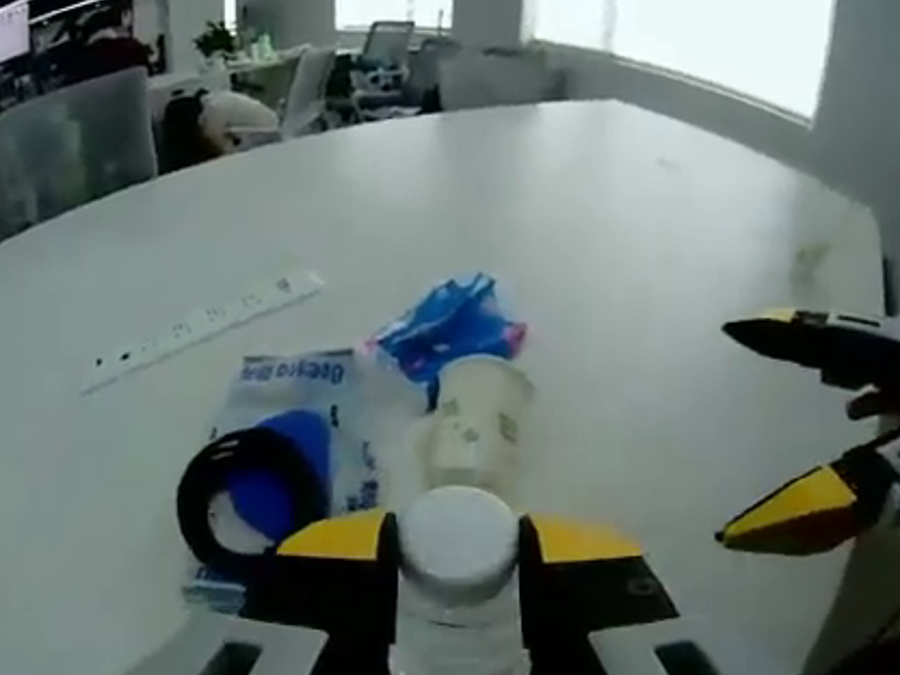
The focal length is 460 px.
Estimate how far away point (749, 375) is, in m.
0.395
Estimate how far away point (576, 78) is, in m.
2.443
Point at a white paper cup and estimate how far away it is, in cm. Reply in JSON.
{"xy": [485, 390], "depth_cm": 32.0}
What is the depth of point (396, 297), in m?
0.473
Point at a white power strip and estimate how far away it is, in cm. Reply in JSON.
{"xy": [269, 297], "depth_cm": 46.7}
